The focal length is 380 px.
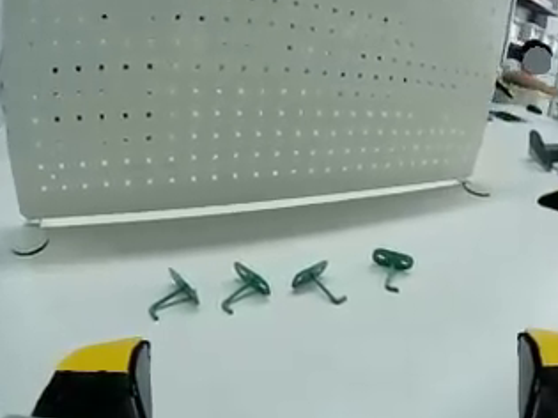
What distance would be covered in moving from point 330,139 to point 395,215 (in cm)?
14.0

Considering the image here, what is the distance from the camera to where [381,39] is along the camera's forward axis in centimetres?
43.0

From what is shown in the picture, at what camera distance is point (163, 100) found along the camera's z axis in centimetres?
37.3

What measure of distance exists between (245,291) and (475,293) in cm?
23.8

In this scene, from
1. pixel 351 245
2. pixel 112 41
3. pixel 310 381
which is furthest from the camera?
pixel 351 245

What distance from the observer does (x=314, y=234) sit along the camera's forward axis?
442 millimetres

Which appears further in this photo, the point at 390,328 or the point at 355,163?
the point at 355,163

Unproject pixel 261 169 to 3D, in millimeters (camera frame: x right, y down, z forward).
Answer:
(-22, -48, 458)

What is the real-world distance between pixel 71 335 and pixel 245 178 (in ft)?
0.90

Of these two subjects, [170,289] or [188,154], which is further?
[188,154]

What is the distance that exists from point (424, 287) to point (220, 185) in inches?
10.24

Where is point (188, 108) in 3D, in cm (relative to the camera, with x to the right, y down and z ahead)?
(-10.0, -10.6, 38.8)

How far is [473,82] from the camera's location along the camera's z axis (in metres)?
0.52

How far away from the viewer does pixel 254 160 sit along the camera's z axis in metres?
0.45

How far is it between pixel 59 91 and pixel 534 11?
5.06 metres

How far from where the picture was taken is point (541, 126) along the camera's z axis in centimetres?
128.9

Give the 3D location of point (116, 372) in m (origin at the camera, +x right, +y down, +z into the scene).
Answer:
(-0.047, 0.046, 0.091)

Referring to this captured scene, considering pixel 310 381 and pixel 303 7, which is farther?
pixel 303 7

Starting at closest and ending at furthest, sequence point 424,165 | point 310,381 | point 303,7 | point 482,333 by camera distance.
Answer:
point 310,381, point 482,333, point 303,7, point 424,165

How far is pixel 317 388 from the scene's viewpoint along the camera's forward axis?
25.2cm

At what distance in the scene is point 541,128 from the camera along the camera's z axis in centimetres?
125.9

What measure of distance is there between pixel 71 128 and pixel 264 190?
24.7 centimetres

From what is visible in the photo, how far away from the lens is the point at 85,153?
0.37 metres
